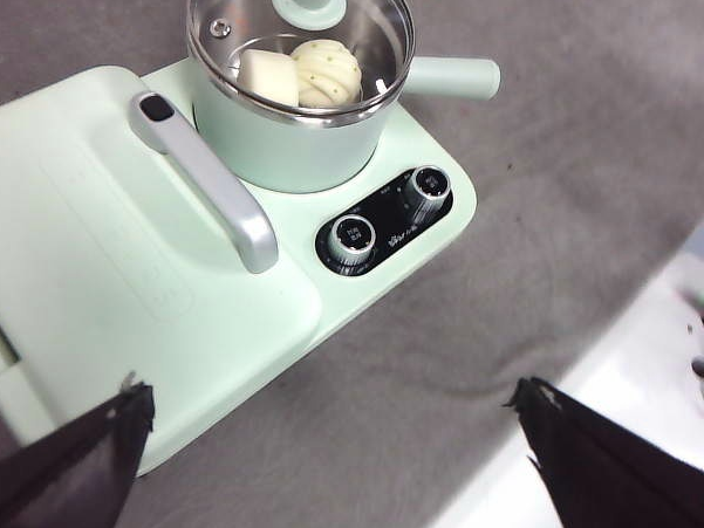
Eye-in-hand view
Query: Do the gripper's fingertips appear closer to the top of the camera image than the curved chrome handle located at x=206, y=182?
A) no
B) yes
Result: A)
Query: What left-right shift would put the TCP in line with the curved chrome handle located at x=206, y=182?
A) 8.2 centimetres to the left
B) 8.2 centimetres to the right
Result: A)
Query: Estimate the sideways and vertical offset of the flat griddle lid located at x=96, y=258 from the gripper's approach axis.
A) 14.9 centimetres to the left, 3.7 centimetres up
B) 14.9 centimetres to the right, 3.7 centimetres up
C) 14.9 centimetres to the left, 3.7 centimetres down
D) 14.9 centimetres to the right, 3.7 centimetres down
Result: C)
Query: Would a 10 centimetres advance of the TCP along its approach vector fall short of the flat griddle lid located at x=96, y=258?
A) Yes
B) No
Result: A)
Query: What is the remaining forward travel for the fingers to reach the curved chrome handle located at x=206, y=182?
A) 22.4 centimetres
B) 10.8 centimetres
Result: A)
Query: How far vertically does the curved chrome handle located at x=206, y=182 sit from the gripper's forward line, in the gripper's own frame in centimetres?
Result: 0.6 centimetres up
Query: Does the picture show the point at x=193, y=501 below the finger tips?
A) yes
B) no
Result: A)
